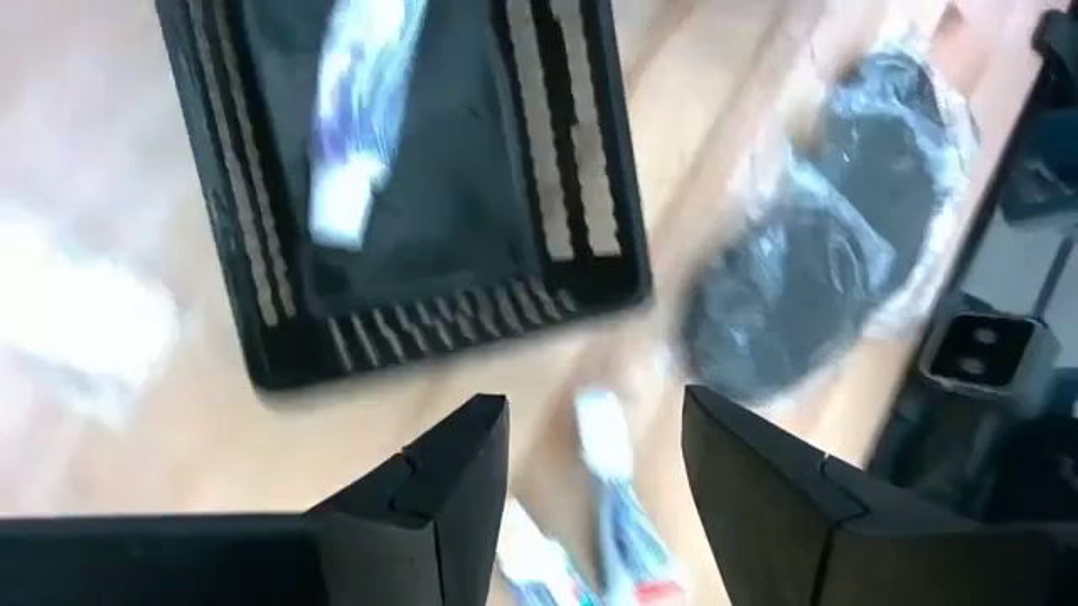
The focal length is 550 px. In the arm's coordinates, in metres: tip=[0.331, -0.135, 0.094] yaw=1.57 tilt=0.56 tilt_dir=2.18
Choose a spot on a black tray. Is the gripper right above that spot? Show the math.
Black tray: at (388, 337)
Where the gripper would land: (483, 363)
Offset right in the image ≈ -0.025 m
Offset up in the image ≈ 0.007 m
Image right, in the arm's axes = (cos(yaw), sin(yaw)) = (cos(1.57), sin(1.57)) = (0.001, 1.000)
Image up, in the arm's axes = (-sin(yaw), cos(yaw)) = (-1.000, 0.001)
Move = offset right * image right + offset up * image up = -0.025 * (0.001, 1.000) + 0.007 * (-1.000, 0.001) = (-0.007, -0.025) m
New position = tip + move = (0.331, -0.135) + (-0.007, -0.025) = (0.324, -0.160) m
Length of the move = sqrt((-0.007)^2 + (-0.025)^2) = 0.026 m
Lined up (within 0.02 m)? 0.026 >= 0.02, so no
